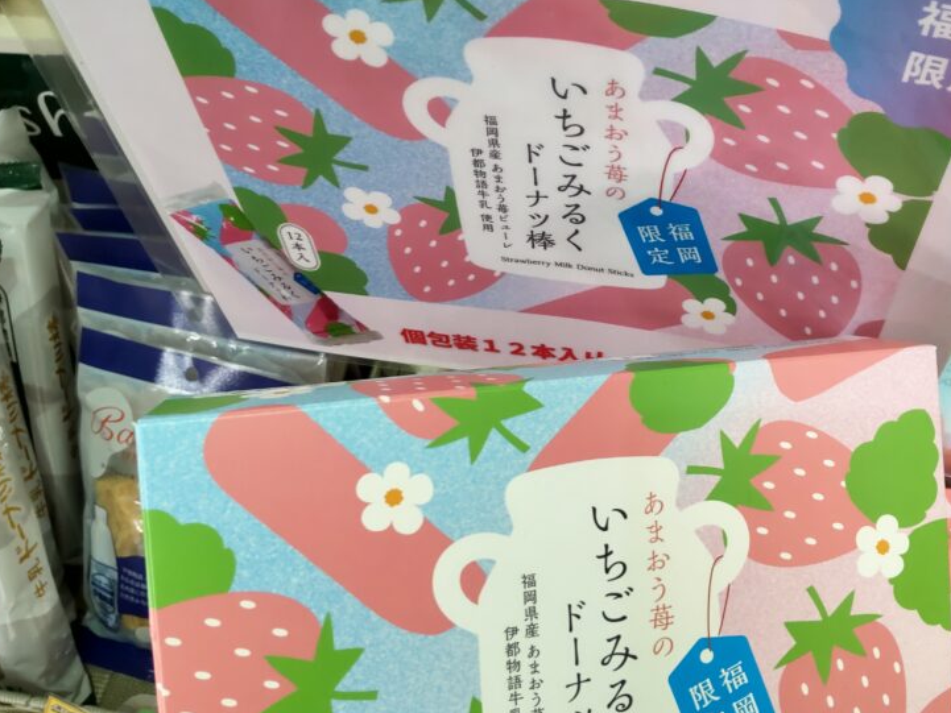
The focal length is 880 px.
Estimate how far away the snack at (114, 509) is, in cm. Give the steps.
Edge pixels: (140, 341), (140, 647)
Physical size ~ 15.9 cm
Size in the image = 647 - 341 = 306 px
Distance from the camera = focal length * physical size / size in the image = 880 * 15.9 / 306 = 45.7 cm
